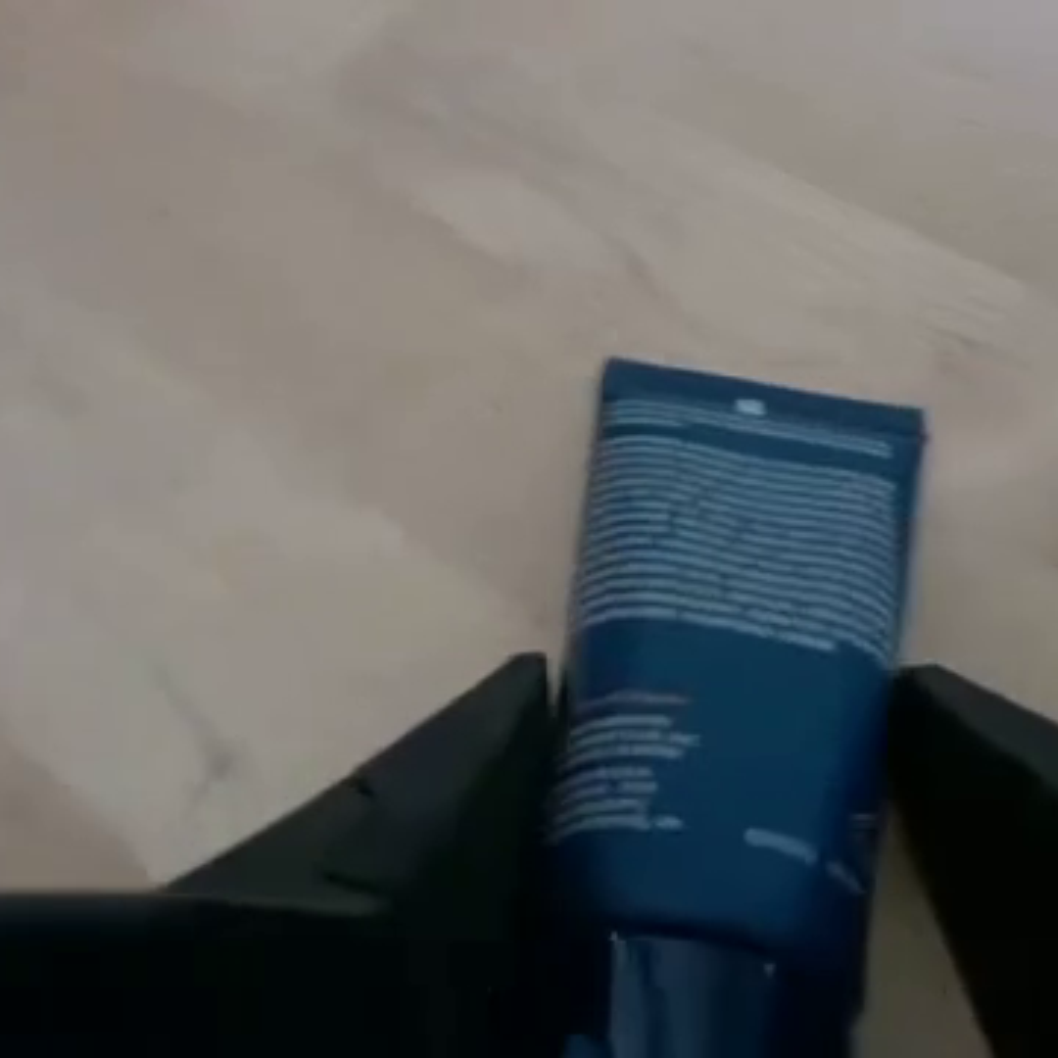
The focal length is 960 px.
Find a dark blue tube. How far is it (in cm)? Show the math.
Position in the image: (736, 633)
Edge pixels: (561, 704), (885, 740)
Span in pixels = √((885 - 561)² + (740 - 704)²) = 326 px
Actual span ≈ 3.1 cm
Depth = focal length · actual span / span in pixels = 960 · 3.1 / 326 = 9.1 cm
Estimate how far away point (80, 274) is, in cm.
12.8
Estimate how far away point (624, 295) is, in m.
0.131
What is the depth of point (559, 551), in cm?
11.0
